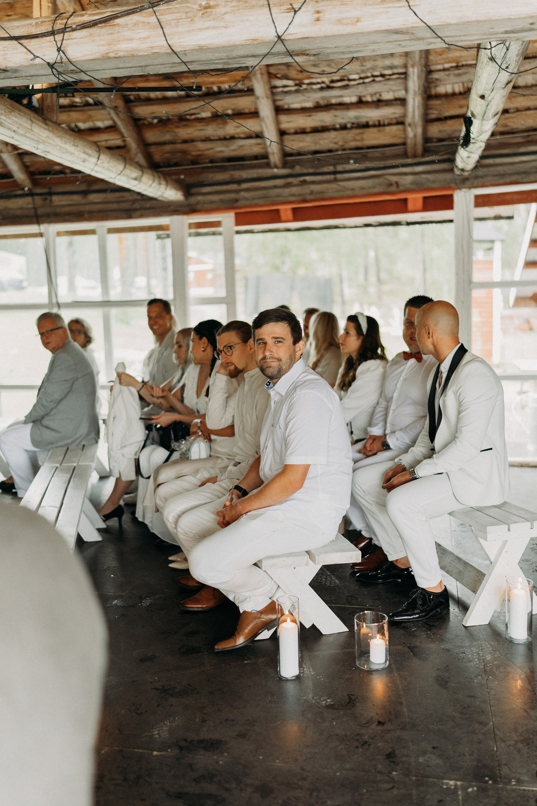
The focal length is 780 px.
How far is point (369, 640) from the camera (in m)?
2.631
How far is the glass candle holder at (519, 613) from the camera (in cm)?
285.1
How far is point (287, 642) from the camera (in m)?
2.601
